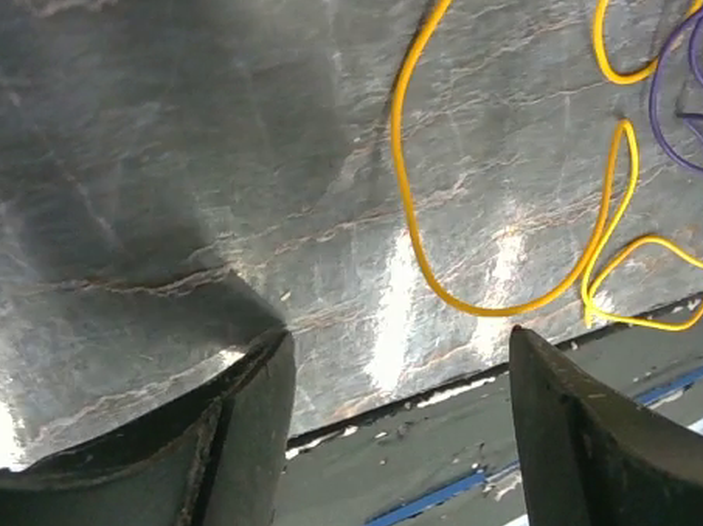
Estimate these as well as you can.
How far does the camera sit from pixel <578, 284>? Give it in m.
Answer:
0.201
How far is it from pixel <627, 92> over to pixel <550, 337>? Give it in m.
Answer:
0.091
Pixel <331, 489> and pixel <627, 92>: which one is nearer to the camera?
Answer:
pixel <627, 92>
